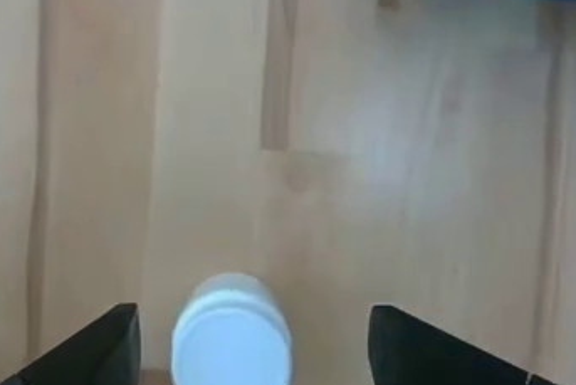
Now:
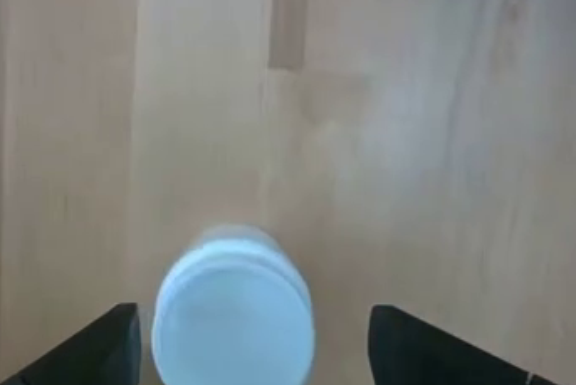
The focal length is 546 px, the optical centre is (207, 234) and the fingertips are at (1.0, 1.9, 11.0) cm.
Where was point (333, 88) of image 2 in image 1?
[312, 164]
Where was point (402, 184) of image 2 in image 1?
[366, 238]
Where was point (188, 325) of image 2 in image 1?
[198, 355]
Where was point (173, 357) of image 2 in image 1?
[188, 380]
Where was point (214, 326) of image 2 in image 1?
[216, 355]
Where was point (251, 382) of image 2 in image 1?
out of view
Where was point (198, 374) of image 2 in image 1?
out of view
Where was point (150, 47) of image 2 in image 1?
[166, 131]
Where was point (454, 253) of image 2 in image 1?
[407, 295]
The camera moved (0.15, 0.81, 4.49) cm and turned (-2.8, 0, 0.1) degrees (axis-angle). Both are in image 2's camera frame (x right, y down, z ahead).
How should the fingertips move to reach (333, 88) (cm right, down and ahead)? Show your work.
Match in image 1: (312, 164)
Lens distortion: small
With the camera's turn undone = (312, 164) rotated by (2.8, 0, -0.1) degrees = (313, 137)
Disparity in y = 137 − 88 = 49 px
Pixels from centre = 137 − 234 = -97 px
Depth = (focal length × move down − pixels from centre × move ahead) ÷ disparity = (546 × 0.81 − (-97) × 4.49) ÷ 49 = (442.26 − (-435.53)) ÷ 49 = 877.79 ÷ 49 = 17.9 cm
Right of the camera = (x − centre x) × depth ÷ focal length = (333 − 207) × 17.9 ÷ 546 = 4.1 cm
Down from the camera = (y − centre y) × depth ÷ focal length = (88 − 234) × 17.9 ÷ 546 = -4.8 cm
From the fingertips = (right, down, depth) − fingertips = (4.1, -4.8, 17.9) − (1.0, 1.9, 11.0) = (3.1, -6.7, 6.9) cm
Would the fingertips close on that exact spot? no
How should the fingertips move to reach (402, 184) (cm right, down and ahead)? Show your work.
Match in image 1: (366, 238)
Lens distortion: small
With the camera's turn undone = (366, 238) rotated by (2.8, 0, -0.1) degrees = (366, 211)
Disparity in x = 366 − 402 = -36 px
Pixels from centre = 366 − 207 = 159 px
Depth = (focal length × move right − pixels from centre × move ahead) ÷ disparity = (546 × 0.15 − 159 × 4.49) ÷ (-36) = (81.9 − 713.91) ÷ (-36) = -632.01 ÷ (-36) = 17.6 cm
Right of the camera = (x − centre x) × depth ÷ focal length = (402 − 207) × 17.6 ÷ 546 = 6.3 cm
Down from the camera = (y − centre y) × depth ÷ focal length = (184 − 234) × 17.6 ÷ 546 = -1.6 cm
From the fingertips = (right, down, depth) − fingertips = (6.3, -1.6, 17.6) − (1.0, 1.9, 11.0) = (5.3, -3.5, 6.6) cm
Would the fingertips close on that exact spot? no
